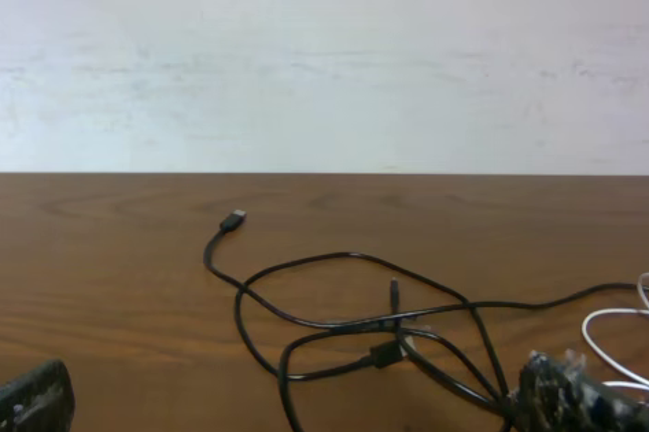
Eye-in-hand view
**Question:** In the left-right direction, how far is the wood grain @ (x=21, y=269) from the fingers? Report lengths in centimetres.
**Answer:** 26 centimeters left

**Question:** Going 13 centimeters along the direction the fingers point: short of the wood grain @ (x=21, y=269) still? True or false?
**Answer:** true

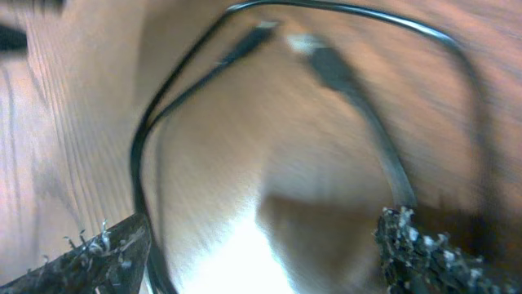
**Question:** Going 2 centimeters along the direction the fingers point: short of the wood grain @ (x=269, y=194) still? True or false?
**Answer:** true

